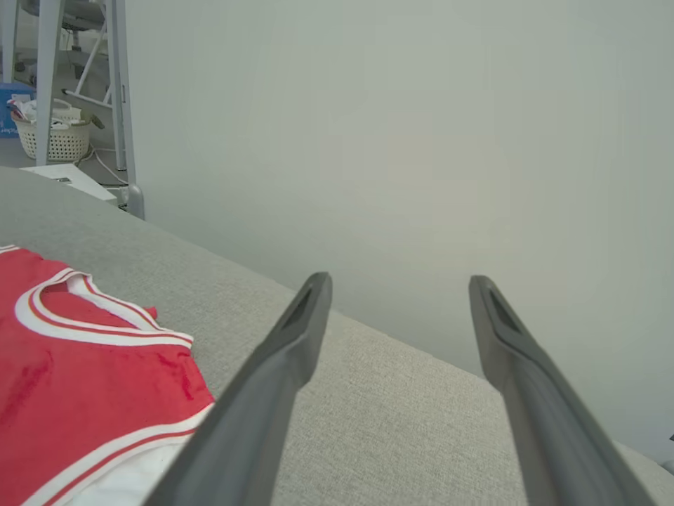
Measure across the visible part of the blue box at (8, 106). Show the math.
True size ≈ 20.8 cm
Opposite edges: (8, 83), (8, 137)
Apparent size = 137 - 83 = 54 px
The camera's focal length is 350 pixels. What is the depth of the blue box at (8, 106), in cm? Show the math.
Distance = focal length * true size / apparent size = 350 * 20.8 / 54 = 134.8 cm
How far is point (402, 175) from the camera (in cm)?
51.4
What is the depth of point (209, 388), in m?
0.274
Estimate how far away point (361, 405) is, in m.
0.308
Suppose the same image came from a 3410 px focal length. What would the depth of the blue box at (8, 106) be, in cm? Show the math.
Distance = focal length * true size / apparent size = 3410 * 20.8 / 54 = 1313.5 cm
